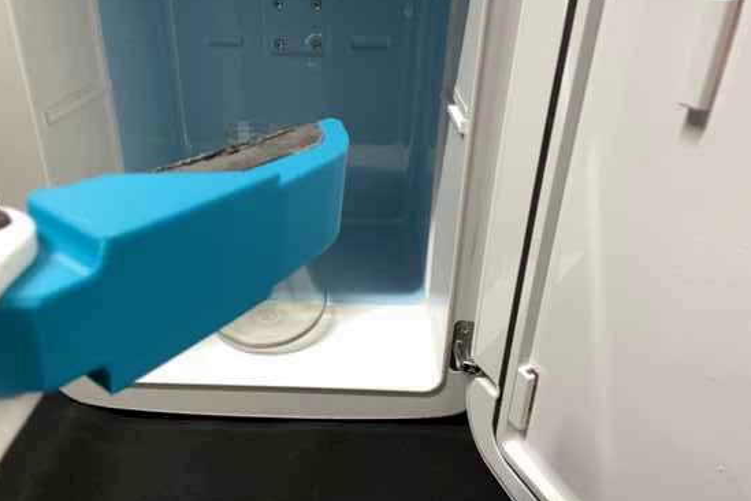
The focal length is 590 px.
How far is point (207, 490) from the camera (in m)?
0.330
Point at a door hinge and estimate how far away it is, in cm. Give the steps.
Position in the image: (463, 362)
Edge pixels: (466, 322), (466, 373)
Apparent size = 373 - 322 = 51 px
Physical size: about 2.8 cm
Depth = focal length * physical size / apparent size = 590 * 2.8 / 51 = 32.4 cm
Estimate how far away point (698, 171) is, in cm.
19.3
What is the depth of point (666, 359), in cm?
21.6
